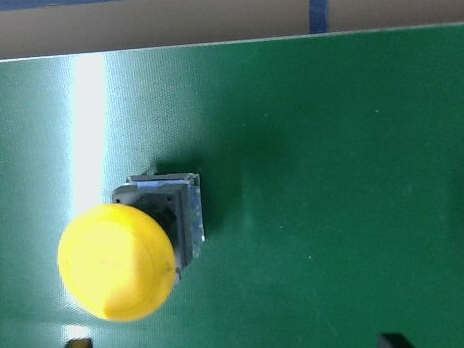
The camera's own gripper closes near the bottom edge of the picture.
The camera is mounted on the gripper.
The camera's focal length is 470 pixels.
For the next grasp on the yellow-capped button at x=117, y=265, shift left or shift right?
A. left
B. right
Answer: A
